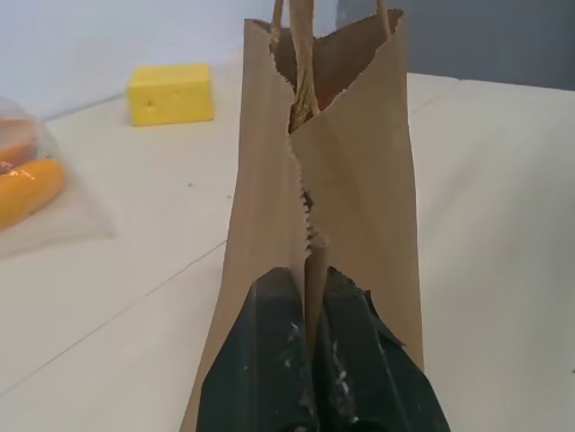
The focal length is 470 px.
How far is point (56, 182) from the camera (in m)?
0.428
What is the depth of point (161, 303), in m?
0.308
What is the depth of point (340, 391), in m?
0.062
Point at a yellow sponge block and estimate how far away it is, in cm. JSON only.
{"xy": [171, 93], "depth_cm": 59.2}
